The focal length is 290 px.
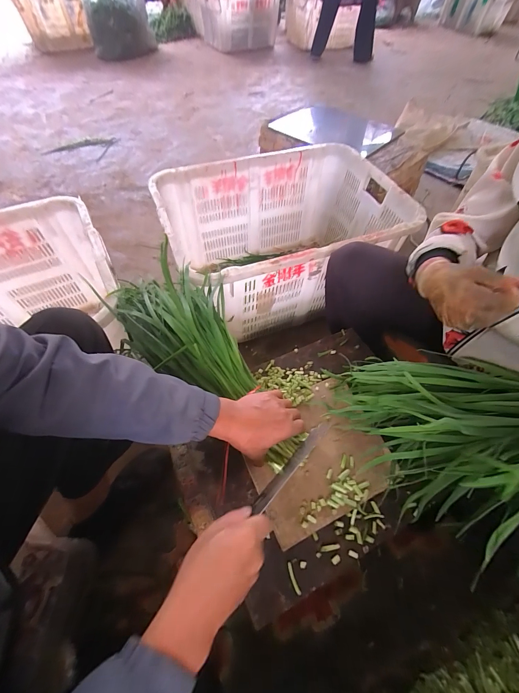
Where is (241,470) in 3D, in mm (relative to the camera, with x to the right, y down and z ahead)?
(-32, 212, 498)

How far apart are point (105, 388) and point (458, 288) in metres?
0.48

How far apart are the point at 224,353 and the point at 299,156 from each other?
0.80 metres

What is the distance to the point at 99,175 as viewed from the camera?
1.45 meters

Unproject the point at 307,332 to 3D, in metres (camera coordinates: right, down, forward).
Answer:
(0.165, -0.049, 1.007)

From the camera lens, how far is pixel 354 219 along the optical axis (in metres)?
1.05

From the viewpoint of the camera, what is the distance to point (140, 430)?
0.36m

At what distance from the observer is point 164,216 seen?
0.71 meters

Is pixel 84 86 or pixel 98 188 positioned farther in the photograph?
pixel 84 86

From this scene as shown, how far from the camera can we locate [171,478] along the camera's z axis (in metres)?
0.72

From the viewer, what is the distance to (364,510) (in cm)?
48.3

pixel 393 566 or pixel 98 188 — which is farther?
pixel 98 188

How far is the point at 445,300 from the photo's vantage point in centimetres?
43.1

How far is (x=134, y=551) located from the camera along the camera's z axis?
0.66 metres

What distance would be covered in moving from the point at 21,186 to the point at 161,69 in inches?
45.31

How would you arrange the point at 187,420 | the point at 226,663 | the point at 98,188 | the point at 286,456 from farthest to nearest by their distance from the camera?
1. the point at 98,188
2. the point at 226,663
3. the point at 286,456
4. the point at 187,420

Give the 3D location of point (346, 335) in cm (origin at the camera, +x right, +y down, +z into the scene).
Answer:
(20.2, -2.5, 67.3)

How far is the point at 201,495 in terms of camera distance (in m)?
0.49

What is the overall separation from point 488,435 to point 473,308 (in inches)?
6.69

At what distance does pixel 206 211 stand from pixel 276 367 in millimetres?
635

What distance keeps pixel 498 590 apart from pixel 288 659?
492 mm

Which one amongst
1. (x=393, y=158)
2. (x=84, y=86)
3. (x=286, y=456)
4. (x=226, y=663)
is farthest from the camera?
(x=84, y=86)

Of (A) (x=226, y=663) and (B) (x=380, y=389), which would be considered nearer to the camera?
(B) (x=380, y=389)
